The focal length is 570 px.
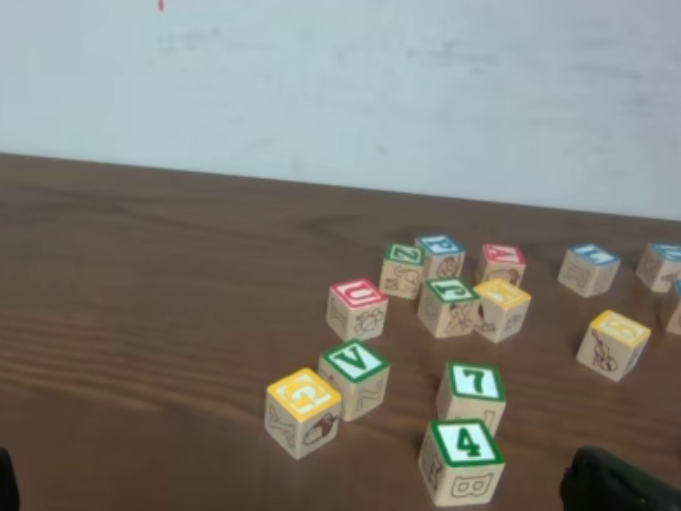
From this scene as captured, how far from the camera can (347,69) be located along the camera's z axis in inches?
22.32

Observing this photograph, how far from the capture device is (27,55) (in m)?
0.56

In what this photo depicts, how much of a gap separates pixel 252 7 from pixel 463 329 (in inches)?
14.12

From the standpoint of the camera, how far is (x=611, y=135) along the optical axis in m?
0.59

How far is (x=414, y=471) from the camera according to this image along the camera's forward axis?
30.1 centimetres

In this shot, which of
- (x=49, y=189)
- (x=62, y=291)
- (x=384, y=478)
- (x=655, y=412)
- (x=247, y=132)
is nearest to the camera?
(x=384, y=478)

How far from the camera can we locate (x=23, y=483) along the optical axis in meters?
0.26

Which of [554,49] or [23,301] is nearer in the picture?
[23,301]

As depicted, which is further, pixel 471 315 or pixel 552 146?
pixel 552 146

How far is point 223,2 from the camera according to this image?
21.23 inches

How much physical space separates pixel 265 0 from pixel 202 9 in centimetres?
6.2

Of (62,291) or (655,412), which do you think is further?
(62,291)

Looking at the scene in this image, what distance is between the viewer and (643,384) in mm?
390

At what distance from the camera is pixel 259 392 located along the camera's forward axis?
0.34 m

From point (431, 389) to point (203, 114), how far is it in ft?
1.26

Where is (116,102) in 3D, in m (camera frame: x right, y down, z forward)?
(-0.237, -0.162, 0.586)

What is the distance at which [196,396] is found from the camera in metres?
0.33

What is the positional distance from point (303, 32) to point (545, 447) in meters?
0.42

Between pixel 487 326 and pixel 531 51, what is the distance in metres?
0.29

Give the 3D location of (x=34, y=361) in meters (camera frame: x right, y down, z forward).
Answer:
(-0.192, 0.066, 0.335)

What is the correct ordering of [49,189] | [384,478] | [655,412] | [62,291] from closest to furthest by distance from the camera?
[384,478], [655,412], [62,291], [49,189]

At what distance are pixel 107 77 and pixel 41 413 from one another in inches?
15.49

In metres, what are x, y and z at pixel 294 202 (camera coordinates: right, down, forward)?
(-0.048, -0.054, 0.577)
